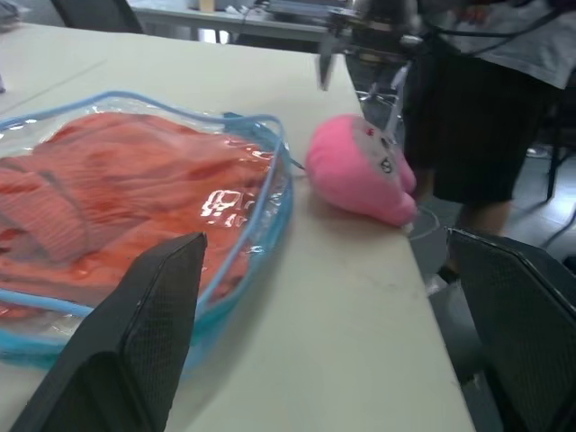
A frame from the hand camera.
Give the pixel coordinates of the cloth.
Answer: (117,190)
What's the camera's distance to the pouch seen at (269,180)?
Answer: Around 26.0 cm.
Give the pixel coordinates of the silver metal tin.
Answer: I don't see any silver metal tin in this image.
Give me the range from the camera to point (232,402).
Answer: Around 15.3 cm.
